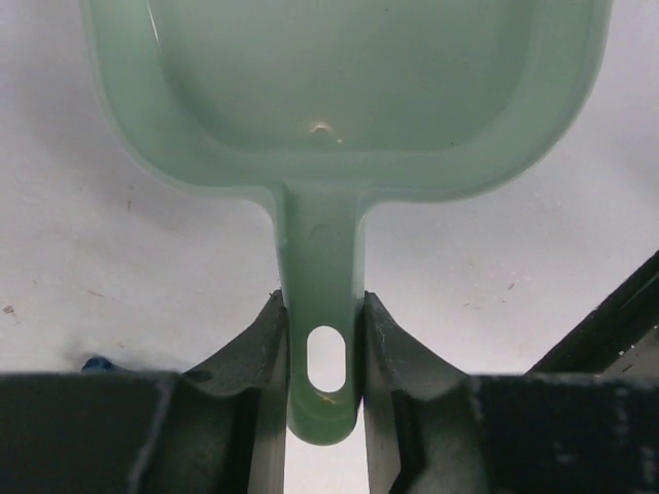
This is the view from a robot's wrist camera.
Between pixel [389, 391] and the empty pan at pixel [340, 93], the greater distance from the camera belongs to the empty pan at pixel [340, 93].
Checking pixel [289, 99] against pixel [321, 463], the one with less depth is pixel [289, 99].
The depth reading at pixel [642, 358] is 241 millimeters.
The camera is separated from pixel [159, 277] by 175 millimeters.
